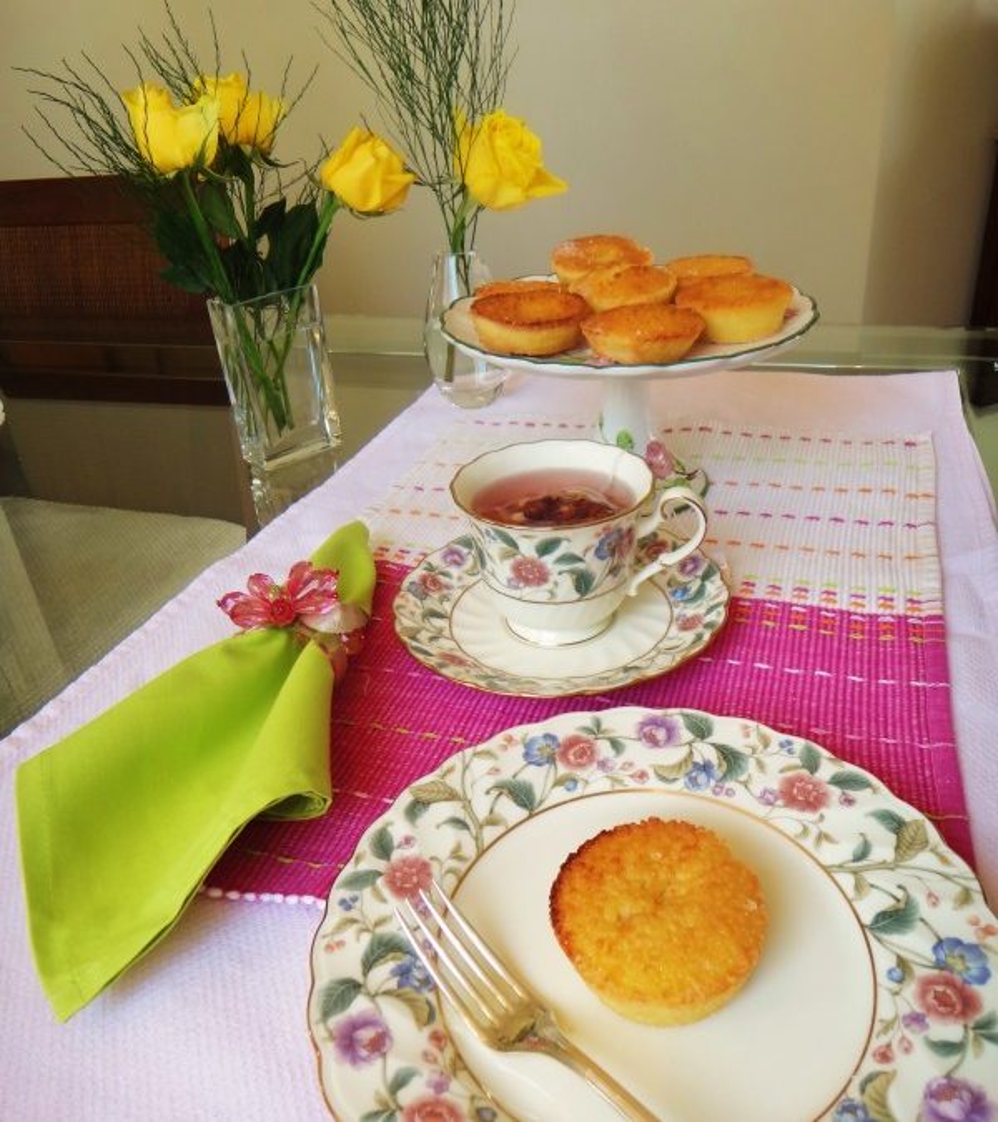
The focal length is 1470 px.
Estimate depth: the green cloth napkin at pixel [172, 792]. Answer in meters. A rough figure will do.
0.62 m.
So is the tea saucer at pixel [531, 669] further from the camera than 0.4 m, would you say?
Yes.
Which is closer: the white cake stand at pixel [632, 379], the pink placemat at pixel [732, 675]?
The pink placemat.
